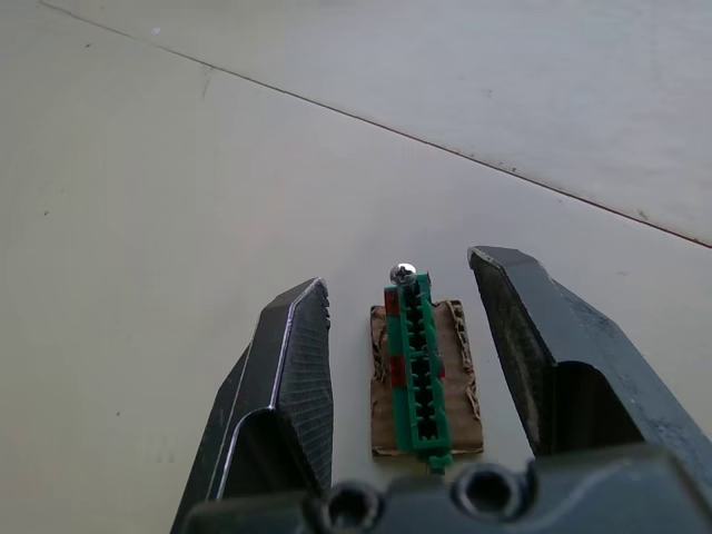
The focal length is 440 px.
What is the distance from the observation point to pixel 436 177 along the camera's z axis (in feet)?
0.458

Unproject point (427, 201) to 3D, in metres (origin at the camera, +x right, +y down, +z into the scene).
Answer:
(0.021, -0.019, 0.135)

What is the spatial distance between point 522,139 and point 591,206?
0.106 ft

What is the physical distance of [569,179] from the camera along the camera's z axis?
0.448ft

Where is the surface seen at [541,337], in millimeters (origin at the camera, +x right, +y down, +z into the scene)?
(26, 11, 63)

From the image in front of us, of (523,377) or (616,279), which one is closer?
(523,377)

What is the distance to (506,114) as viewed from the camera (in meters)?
0.152

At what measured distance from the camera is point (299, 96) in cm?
16.3

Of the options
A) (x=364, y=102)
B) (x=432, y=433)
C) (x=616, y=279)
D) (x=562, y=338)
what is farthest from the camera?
(x=364, y=102)

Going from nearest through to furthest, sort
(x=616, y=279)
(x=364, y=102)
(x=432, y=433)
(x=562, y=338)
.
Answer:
(x=562, y=338) < (x=432, y=433) < (x=616, y=279) < (x=364, y=102)

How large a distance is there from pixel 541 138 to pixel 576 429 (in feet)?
0.359

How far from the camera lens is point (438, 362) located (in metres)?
0.099

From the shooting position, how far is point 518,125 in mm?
149

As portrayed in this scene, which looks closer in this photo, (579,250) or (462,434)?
(462,434)

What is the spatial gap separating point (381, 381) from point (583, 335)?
55mm

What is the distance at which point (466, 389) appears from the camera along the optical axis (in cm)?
10.3

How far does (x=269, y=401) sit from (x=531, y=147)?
122mm

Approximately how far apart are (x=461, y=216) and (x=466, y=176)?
0.016 meters

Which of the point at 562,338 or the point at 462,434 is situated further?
the point at 462,434

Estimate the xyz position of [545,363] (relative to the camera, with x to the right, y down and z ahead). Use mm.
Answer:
(26, 14, 61)

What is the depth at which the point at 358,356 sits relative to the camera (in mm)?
113

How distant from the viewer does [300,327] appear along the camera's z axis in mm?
79
